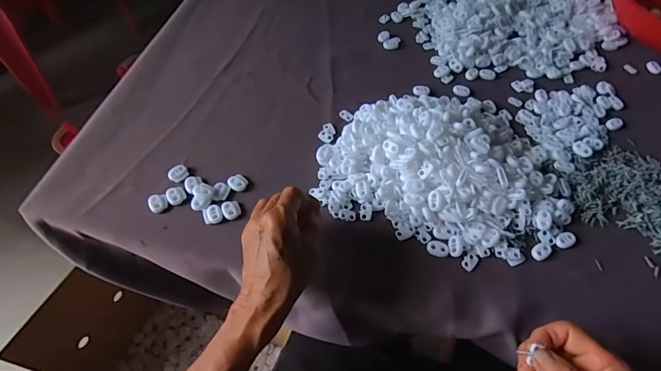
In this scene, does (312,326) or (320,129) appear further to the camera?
(320,129)

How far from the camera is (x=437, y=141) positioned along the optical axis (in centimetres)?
43.5

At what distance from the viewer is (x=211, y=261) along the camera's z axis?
41.1 cm

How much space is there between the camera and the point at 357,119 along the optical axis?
0.490m

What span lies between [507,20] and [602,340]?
0.470 m

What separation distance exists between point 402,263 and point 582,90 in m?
0.376

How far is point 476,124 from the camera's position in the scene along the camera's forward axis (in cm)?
47.2

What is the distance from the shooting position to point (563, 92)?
549 mm

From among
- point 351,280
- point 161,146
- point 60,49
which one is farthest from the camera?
point 60,49

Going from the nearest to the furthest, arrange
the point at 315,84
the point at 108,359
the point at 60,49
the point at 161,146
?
the point at 161,146
the point at 315,84
the point at 108,359
the point at 60,49

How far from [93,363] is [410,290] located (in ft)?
2.190

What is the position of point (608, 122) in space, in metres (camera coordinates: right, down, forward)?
(0.363, -0.082, 0.522)

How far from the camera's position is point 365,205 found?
441 millimetres

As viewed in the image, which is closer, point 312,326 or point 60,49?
point 312,326

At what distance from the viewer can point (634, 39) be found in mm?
601

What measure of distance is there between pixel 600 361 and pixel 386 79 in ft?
1.305

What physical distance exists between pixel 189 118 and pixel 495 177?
380mm

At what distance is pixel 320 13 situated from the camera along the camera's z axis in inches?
24.76

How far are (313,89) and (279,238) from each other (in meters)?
0.277

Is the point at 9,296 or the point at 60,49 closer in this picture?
the point at 60,49

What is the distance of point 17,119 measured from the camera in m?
1.601

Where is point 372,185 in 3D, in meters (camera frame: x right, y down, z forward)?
(0.047, 0.000, 0.444)

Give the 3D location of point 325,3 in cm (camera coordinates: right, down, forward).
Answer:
(-0.8, -29.3, 64.4)
